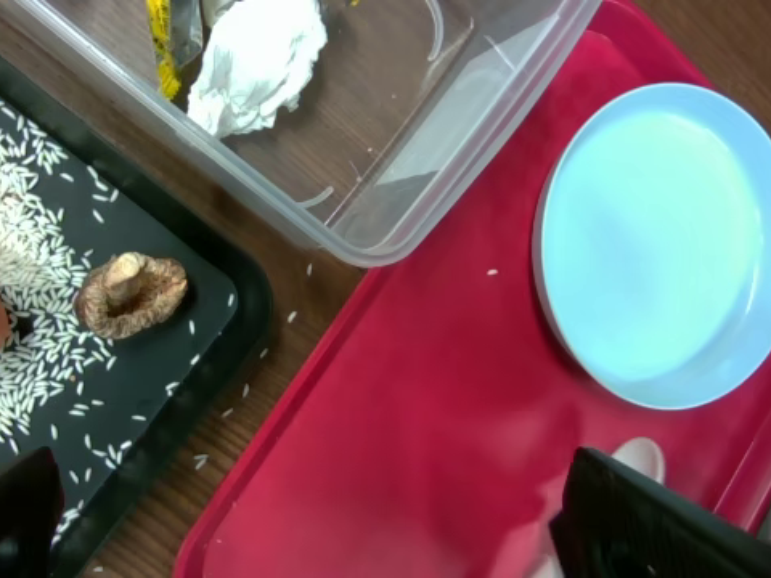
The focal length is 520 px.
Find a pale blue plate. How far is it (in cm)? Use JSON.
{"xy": [667, 235], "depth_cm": 31.5}
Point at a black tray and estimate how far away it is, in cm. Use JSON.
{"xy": [167, 232], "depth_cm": 24.3}
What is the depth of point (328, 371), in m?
0.26
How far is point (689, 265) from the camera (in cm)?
31.9
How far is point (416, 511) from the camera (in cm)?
27.8
